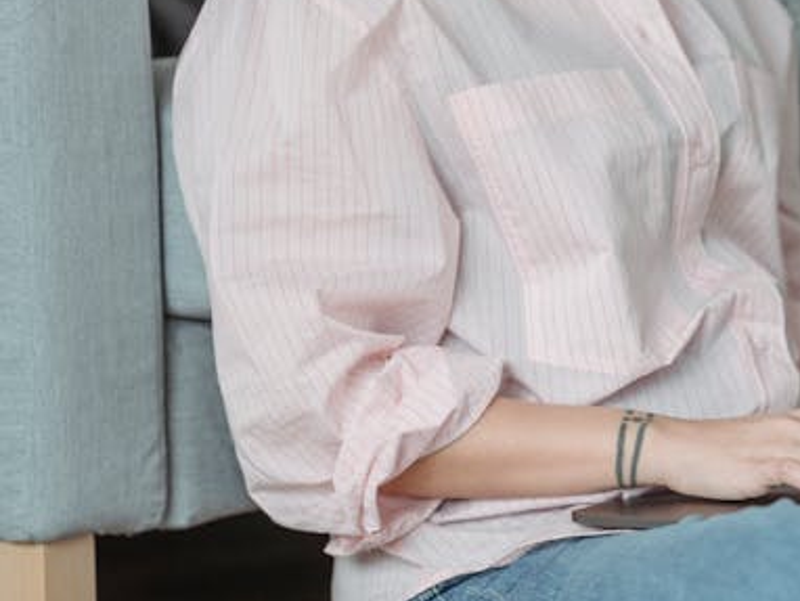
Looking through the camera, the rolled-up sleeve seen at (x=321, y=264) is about 2.2 m away.
